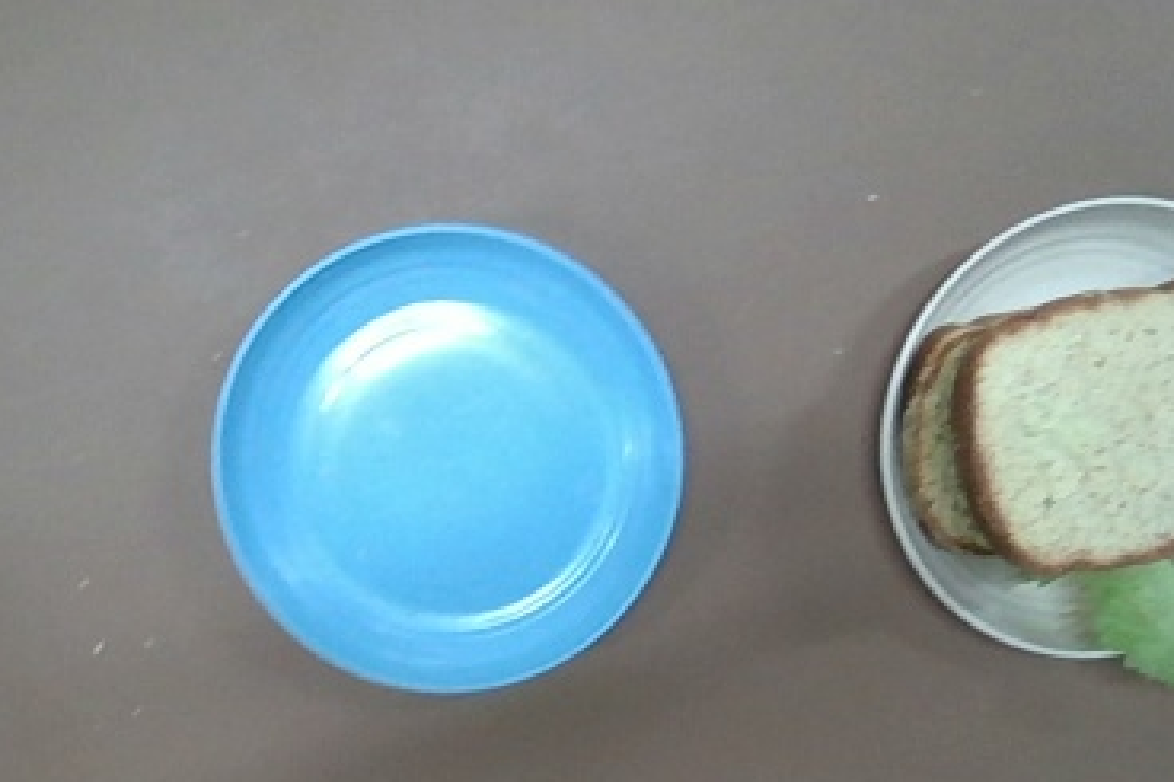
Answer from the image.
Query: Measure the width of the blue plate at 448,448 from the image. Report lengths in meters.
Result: 0.198 m
